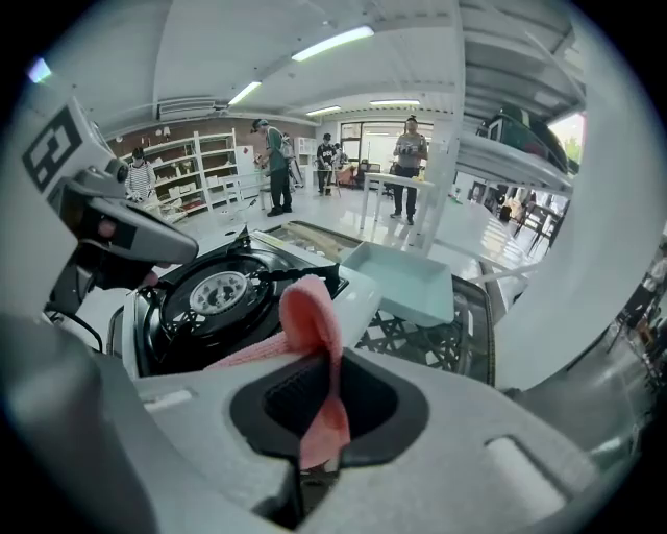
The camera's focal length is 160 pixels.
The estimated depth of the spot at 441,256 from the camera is 144.6 centimetres.
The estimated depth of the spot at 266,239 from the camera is 25.9 centimetres.
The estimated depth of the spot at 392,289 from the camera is 28.6 centimetres.
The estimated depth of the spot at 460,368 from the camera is 16.6 centimetres.
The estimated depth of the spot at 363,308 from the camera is 15.2 centimetres.
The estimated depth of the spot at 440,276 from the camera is 28.8 centimetres.
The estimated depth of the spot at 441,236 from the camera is 62.1 centimetres.
